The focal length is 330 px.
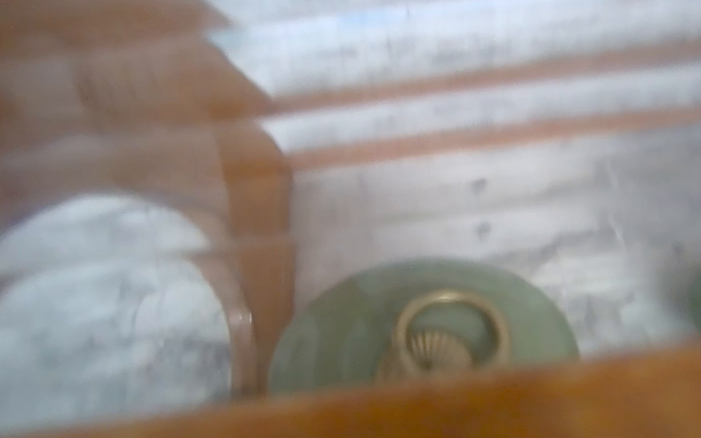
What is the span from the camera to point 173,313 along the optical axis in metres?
0.194

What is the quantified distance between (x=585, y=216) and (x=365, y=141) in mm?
131

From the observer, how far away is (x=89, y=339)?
19.9cm

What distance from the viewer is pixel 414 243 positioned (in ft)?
0.585

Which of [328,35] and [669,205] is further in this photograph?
[328,35]

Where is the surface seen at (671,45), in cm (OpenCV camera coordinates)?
(20.8, -10.6, 19.3)

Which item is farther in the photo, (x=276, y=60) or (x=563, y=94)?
(x=276, y=60)

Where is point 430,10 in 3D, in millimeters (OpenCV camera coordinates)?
(58, -137, 241)

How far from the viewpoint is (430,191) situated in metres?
0.187

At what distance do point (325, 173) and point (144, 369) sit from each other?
0.134 m

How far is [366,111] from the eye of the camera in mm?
216

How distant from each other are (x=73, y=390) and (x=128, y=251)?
0.230 feet

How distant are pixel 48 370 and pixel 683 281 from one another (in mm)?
330

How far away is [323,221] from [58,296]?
5.94 inches

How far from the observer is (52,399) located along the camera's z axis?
0.190 meters

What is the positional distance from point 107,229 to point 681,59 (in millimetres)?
364

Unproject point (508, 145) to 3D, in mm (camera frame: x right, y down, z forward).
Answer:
(94, -41, 188)

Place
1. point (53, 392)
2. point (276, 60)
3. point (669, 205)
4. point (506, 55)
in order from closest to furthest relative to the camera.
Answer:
1. point (669, 205)
2. point (53, 392)
3. point (506, 55)
4. point (276, 60)

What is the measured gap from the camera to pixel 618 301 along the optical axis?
14.6cm

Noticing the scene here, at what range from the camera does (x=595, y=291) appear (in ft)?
0.492

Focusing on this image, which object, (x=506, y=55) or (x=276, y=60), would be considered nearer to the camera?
(x=506, y=55)

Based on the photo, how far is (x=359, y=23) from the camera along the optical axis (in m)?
0.248

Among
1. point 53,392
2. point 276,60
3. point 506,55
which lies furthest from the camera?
point 276,60
